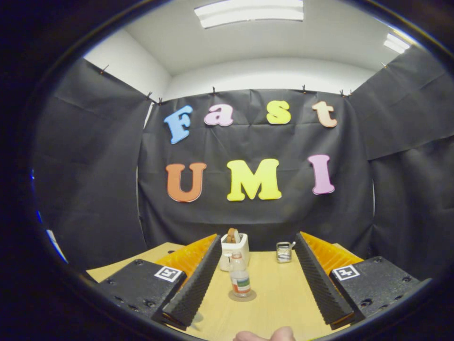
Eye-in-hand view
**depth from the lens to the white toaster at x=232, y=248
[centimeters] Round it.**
57 cm.

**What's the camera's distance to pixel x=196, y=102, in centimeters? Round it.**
135 cm.

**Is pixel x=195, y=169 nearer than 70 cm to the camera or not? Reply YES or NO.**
NO.

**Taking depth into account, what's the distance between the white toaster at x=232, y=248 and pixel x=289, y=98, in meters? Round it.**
1.30 m.

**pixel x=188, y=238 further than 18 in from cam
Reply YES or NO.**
YES.

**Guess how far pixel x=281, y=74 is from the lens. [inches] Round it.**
63 in.

